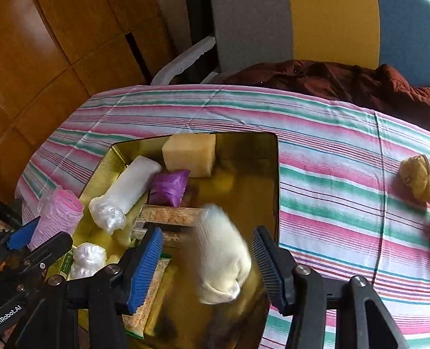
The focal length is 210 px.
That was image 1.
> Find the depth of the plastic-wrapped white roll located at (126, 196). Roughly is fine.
The depth of the plastic-wrapped white roll located at (126, 196) is 11 inches.
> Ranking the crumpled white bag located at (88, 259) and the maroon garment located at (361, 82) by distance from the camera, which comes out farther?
Of the crumpled white bag located at (88, 259) and the maroon garment located at (361, 82), the more remote from the camera is the maroon garment.
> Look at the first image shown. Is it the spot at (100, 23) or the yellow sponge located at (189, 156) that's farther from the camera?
Measured from the camera, the farther of the spot at (100, 23) and the yellow sponge located at (189, 156) is the spot at (100, 23).
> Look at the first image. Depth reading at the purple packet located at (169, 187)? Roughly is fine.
The z-distance from the camera to the purple packet located at (169, 187) is 10 inches.
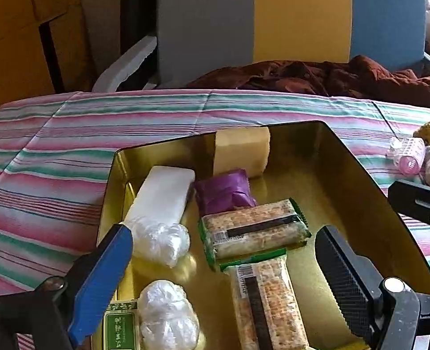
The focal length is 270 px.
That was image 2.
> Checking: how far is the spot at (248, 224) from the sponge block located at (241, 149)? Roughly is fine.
Measured point to point, the spot at (248, 224) and the sponge block located at (241, 149) are 4 inches apart.
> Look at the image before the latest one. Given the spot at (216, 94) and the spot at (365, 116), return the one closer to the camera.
Checking the spot at (216, 94) against the spot at (365, 116), the one with less depth is the spot at (365, 116).
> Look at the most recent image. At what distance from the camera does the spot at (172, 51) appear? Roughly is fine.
From the lens, the spot at (172, 51) is about 39 inches away.
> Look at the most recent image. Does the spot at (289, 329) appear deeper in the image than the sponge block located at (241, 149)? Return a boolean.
False
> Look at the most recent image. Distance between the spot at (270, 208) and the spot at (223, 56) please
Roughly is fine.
The straight-line distance between the spot at (270, 208) and the spot at (223, 56) is 33 inches.
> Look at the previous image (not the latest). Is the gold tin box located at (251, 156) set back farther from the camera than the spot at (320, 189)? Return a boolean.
True
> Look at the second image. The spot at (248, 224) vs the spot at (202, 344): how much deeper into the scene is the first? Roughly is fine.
The spot at (248, 224) is more remote from the camera than the spot at (202, 344) by 3 inches.
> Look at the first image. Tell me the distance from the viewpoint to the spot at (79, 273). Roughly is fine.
The estimated depth of the spot at (79, 273) from the camera is 7 inches.
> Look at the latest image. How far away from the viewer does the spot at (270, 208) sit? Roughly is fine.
From the lens, the spot at (270, 208) is about 11 inches away.
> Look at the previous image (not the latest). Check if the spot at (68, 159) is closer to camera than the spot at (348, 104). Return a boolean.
False
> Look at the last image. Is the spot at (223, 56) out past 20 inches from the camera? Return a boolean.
True
